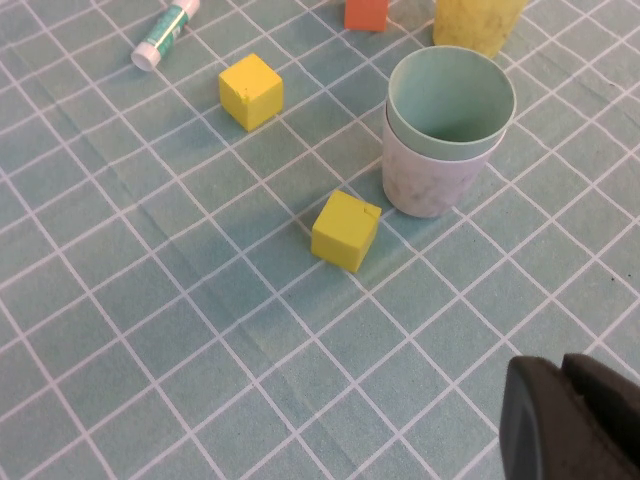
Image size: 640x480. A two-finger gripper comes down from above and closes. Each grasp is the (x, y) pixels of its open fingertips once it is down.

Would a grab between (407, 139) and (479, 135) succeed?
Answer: No

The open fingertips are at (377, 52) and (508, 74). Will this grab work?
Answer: No

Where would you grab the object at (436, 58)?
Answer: [[374, 106], [512, 143]]

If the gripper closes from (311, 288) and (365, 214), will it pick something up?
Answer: No

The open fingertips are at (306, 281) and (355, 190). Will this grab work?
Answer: No

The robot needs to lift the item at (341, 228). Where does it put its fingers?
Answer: [[300, 218], [386, 270]]

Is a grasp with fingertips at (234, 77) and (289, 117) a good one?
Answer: Yes

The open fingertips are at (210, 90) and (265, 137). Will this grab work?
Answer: Yes

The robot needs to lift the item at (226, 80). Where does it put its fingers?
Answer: [[234, 141], [277, 69]]

